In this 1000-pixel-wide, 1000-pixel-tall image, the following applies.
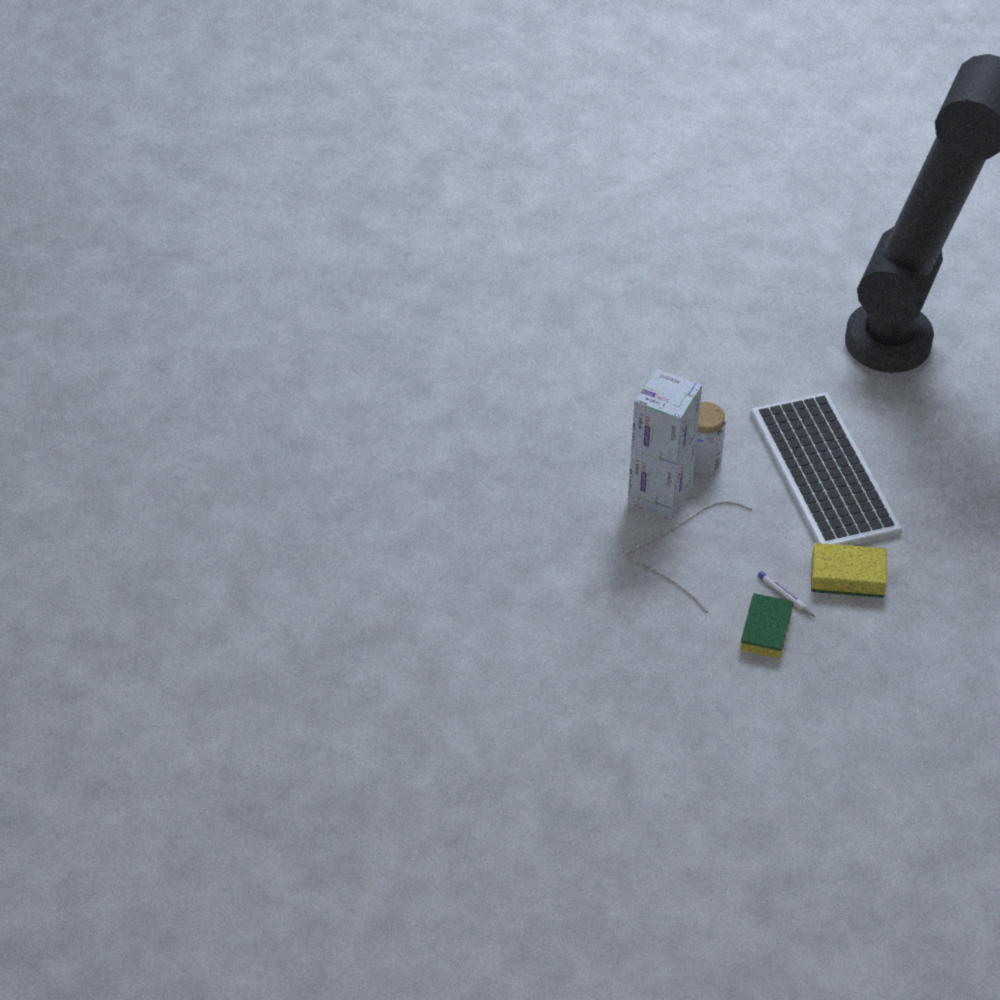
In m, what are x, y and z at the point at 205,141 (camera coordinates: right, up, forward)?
(-0.519, 0.631, 4.149)

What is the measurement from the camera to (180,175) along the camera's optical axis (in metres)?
4.09

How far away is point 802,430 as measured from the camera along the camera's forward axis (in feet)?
12.02

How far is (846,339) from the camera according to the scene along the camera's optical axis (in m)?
3.80

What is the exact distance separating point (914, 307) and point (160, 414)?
119.0 centimetres

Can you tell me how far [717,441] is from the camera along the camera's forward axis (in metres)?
3.57

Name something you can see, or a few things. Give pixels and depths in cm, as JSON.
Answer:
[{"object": "box", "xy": [663, 444], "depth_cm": 344.9}, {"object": "jar", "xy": [709, 438], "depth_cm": 356.0}]

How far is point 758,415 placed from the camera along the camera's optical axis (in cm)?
368.9

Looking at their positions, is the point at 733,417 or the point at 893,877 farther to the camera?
the point at 733,417

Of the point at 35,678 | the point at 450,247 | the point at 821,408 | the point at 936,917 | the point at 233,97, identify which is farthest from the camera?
the point at 233,97

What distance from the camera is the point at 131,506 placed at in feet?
11.72

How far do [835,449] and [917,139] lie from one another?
0.80 meters

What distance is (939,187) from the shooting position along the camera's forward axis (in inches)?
137.82

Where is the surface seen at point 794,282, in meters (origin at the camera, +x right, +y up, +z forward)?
(0.489, 0.361, 3.914)

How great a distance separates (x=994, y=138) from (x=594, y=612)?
89.2 cm

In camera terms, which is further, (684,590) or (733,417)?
(733,417)

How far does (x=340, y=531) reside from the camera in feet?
11.62

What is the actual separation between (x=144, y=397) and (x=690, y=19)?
1349 mm
